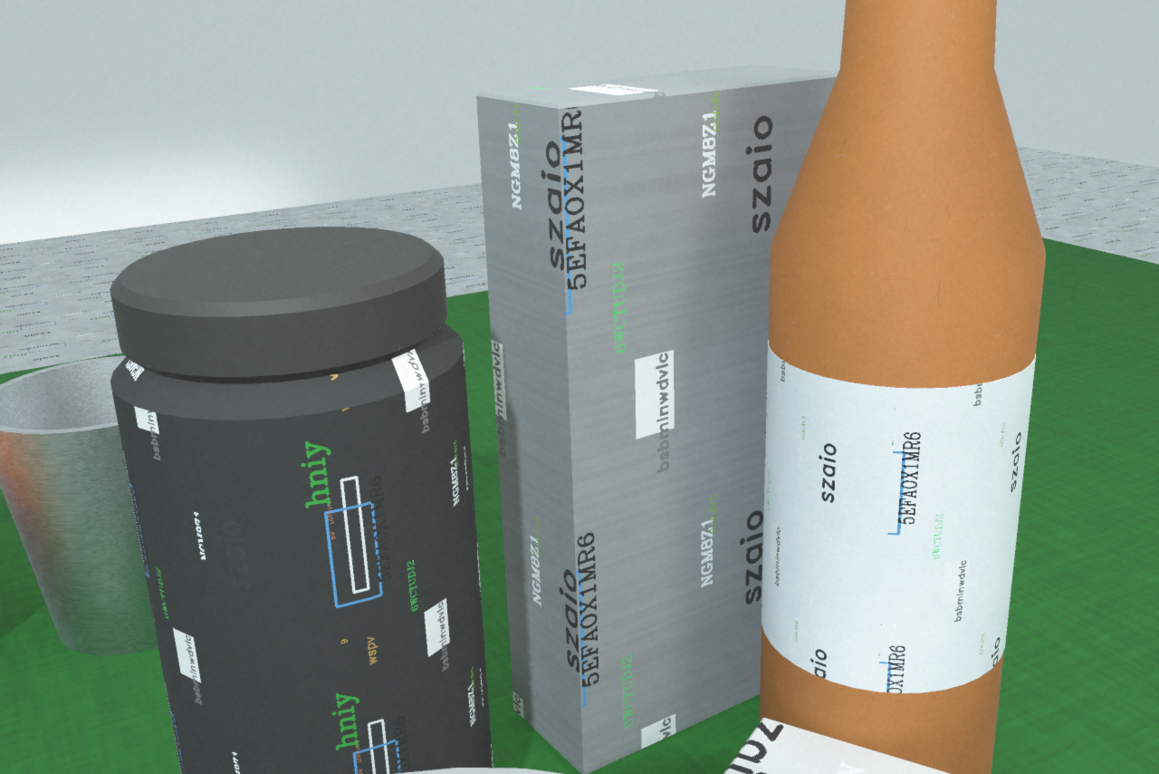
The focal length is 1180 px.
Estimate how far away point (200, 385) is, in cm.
21.1
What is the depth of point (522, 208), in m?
0.272
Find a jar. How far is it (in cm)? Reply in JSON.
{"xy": [305, 501], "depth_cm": 21.3}
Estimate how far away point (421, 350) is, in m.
0.227
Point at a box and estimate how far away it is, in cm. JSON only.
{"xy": [636, 388], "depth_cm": 28.3}
